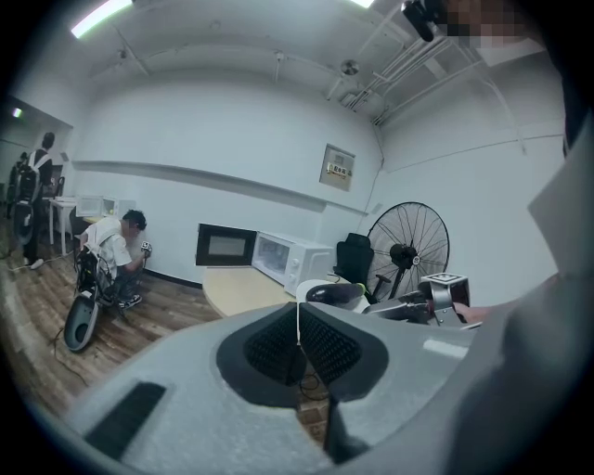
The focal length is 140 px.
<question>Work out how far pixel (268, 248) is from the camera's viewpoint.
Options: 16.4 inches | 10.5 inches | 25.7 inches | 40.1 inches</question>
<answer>40.1 inches</answer>
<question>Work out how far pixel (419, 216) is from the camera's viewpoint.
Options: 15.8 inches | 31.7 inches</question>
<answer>31.7 inches</answer>
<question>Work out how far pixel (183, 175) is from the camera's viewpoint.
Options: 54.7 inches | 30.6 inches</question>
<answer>54.7 inches</answer>
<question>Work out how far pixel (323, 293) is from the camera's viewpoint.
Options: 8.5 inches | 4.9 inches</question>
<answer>8.5 inches</answer>
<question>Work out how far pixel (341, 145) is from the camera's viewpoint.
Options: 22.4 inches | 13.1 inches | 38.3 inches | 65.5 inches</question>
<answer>65.5 inches</answer>
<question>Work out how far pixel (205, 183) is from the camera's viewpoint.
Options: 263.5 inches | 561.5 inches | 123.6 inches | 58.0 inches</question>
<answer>58.0 inches</answer>
